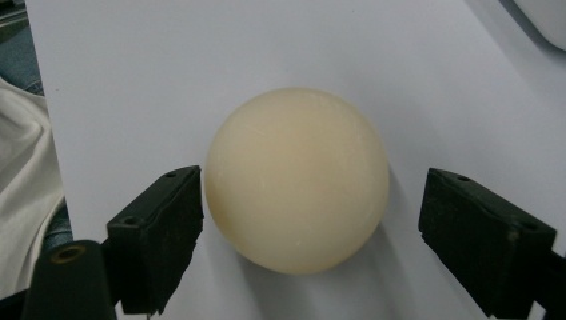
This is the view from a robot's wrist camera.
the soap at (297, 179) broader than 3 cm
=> Yes
